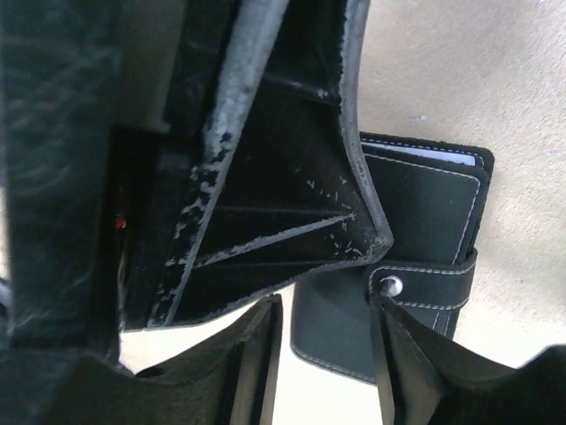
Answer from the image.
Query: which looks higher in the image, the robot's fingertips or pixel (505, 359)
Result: The robot's fingertips.
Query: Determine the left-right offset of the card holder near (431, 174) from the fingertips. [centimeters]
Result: Right 3.9 cm.
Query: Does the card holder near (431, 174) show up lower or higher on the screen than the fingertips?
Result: Higher.
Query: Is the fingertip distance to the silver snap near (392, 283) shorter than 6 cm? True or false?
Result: True.
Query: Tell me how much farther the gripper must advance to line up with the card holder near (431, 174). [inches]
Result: 1.2 in.
